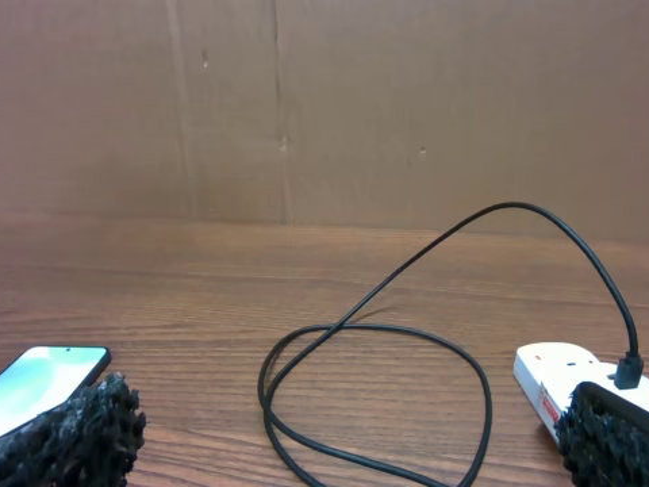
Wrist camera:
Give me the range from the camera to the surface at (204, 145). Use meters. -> 0.634 m
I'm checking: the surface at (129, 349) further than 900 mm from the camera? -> no
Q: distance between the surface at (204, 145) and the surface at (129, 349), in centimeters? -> 32.8 cm
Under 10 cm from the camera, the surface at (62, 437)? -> yes
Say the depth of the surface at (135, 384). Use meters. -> 0.365 m
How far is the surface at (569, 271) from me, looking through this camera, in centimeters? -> 50.0 cm
